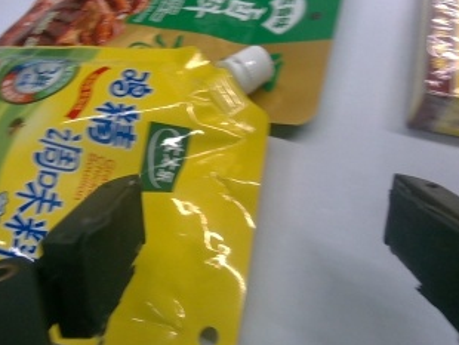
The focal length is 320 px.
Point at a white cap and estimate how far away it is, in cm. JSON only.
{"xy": [248, 64], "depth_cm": 16.1}
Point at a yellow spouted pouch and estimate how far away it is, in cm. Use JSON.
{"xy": [54, 119], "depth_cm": 14.8}
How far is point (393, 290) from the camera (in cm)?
12.6
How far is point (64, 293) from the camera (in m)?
0.063
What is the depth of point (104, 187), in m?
0.088
